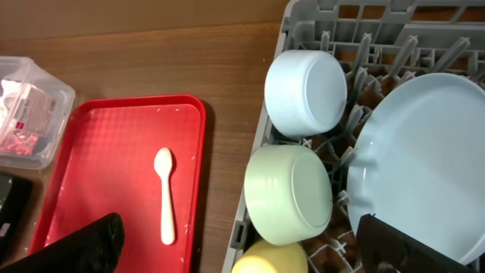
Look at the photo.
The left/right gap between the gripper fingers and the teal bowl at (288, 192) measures 46 millimetres to the right.
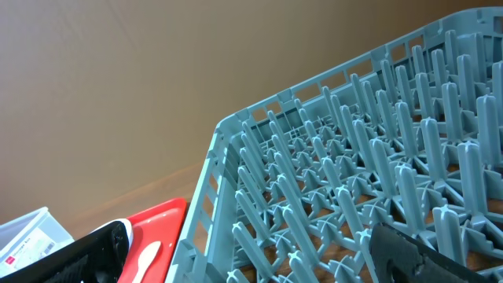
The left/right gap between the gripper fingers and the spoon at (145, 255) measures 173 millimetres to the left.
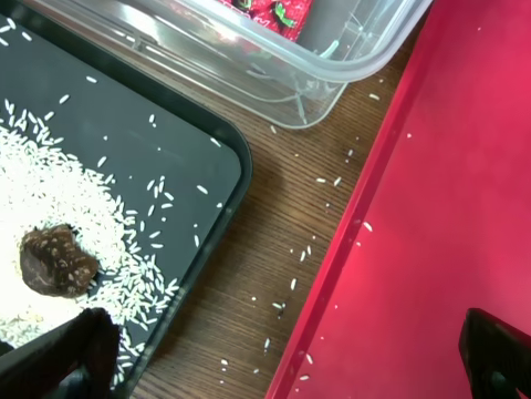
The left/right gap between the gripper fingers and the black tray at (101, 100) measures 108 millimetres to the left.
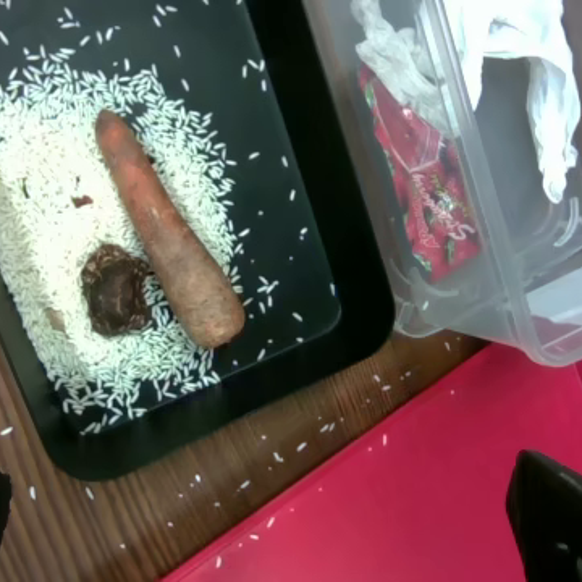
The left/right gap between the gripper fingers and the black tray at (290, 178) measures 19 millimetres to the right.
